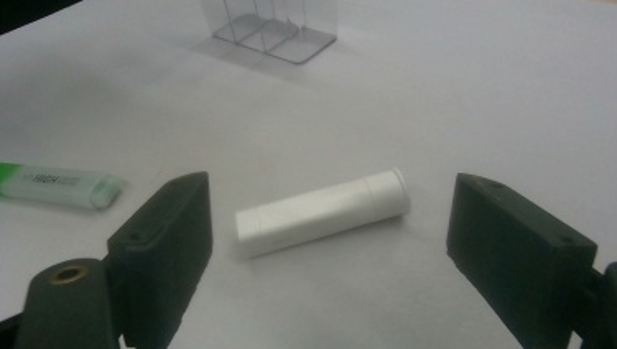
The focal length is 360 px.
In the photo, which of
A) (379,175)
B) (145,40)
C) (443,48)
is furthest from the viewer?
(145,40)

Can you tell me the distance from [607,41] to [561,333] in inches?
12.74

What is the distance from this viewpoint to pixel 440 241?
0.188m

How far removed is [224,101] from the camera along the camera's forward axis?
291 mm

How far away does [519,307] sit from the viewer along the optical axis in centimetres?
7.4

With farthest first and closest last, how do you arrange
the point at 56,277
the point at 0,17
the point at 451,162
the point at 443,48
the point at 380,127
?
the point at 0,17 → the point at 443,48 → the point at 380,127 → the point at 451,162 → the point at 56,277

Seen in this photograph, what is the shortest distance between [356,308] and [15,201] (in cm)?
23.8

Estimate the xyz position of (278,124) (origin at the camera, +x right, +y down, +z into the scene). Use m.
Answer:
(-0.022, -0.037, 0.264)

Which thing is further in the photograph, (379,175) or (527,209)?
(379,175)

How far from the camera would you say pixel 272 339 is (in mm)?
163

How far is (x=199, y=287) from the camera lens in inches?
7.20

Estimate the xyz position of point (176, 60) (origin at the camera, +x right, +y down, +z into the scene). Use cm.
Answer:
(-12.9, -11.3, 34.5)

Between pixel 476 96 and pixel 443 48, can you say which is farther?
pixel 443 48

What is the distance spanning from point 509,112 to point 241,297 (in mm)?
212

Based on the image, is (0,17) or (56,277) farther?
(0,17)

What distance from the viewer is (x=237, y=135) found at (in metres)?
0.260

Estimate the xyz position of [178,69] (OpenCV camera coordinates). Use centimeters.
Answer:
(-12.3, -9.9, 33.2)

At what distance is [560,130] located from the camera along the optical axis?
23.2cm

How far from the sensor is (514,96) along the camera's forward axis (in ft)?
0.847

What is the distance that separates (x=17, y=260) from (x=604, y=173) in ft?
1.127

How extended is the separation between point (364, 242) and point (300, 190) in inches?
2.05

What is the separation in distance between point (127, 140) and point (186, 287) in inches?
8.92

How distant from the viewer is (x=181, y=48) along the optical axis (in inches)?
14.16
